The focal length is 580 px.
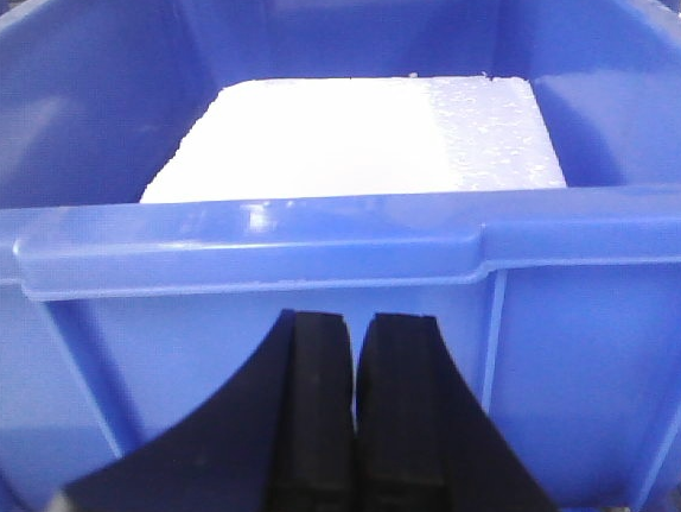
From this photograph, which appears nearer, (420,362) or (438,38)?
(420,362)

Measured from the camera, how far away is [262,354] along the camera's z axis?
0.097 meters

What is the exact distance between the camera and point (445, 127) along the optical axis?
388 millimetres

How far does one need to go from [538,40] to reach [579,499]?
0.321 m

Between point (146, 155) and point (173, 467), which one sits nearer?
point (173, 467)

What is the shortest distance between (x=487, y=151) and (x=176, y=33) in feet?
1.062

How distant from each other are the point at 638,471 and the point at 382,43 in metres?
0.446

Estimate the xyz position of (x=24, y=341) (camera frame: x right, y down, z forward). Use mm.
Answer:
(-102, 27, 192)

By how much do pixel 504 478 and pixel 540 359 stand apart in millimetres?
132

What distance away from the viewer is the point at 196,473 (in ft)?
0.232

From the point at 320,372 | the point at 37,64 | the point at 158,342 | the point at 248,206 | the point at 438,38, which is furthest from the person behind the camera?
the point at 438,38

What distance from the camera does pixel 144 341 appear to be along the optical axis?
0.190 metres

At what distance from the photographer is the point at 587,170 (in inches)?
12.93

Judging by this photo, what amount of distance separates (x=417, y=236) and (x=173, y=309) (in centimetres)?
8.4

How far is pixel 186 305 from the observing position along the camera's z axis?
173 mm

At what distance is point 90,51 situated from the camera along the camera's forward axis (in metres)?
0.377

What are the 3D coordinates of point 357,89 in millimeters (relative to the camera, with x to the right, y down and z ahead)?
(13, -127, 441)

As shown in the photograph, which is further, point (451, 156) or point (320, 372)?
point (451, 156)

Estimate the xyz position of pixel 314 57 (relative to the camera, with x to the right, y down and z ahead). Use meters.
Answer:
(-0.026, -0.199, 0.578)

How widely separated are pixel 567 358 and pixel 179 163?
0.268 m

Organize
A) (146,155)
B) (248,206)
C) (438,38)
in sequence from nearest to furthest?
(248,206)
(146,155)
(438,38)

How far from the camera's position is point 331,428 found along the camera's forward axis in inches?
3.29

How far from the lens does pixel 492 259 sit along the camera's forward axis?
0.455ft
